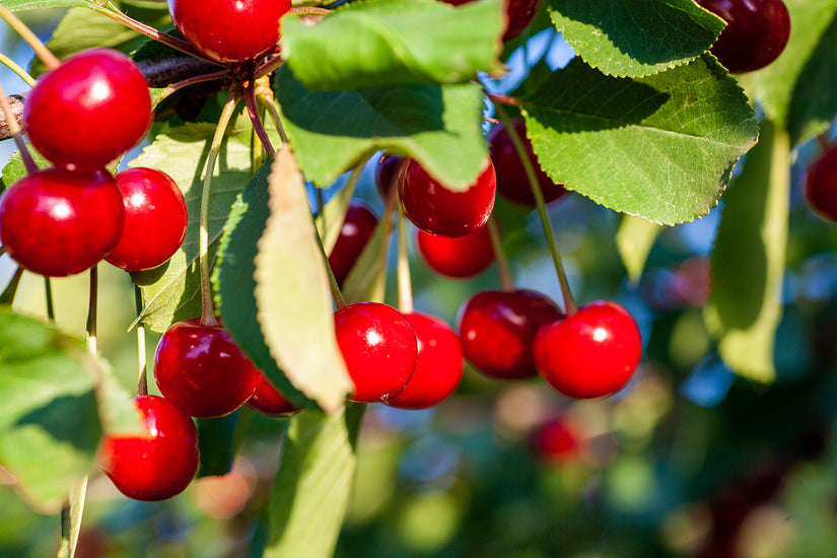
Which has the larger distance to the camera, the red cherry at (88, 110) or point (160, 205)? Answer: point (160, 205)
Which has the larger distance to the camera, point (24, 372) or point (593, 127)? Answer: point (593, 127)
What's the spatial distance between point (160, 205) and the red cherry at (88, 110)? Answer: approx. 31 mm
Estimate how far point (593, 127) lies from point (142, 472) in the physical scene. Answer: approx. 118 mm
Let me know the depth of point (142, 472). Answer: approx. 209 mm
